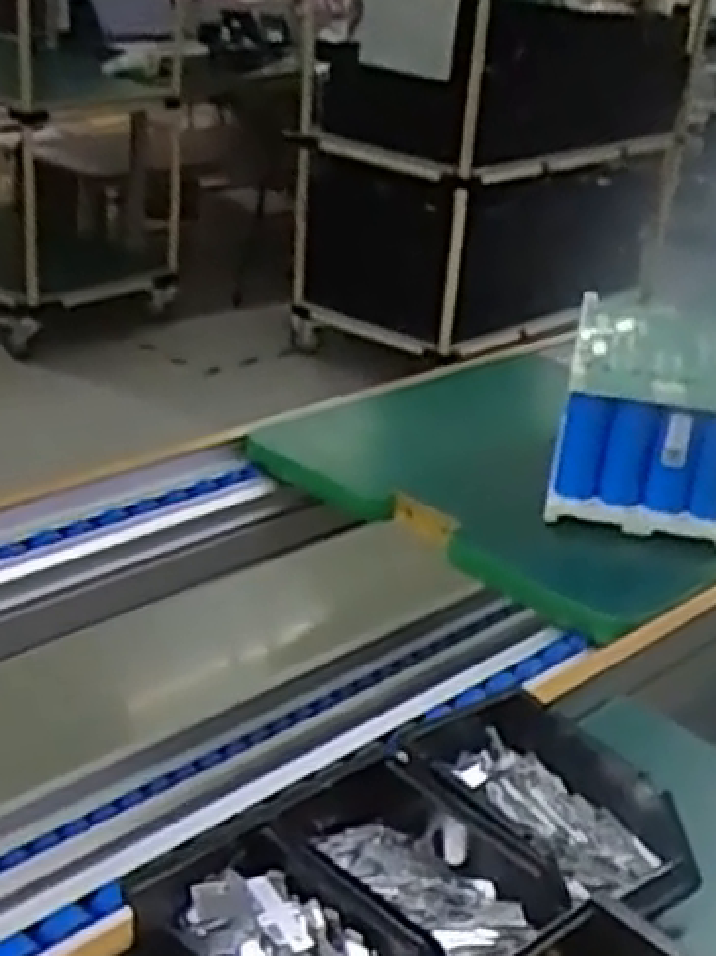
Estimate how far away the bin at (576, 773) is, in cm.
83.6
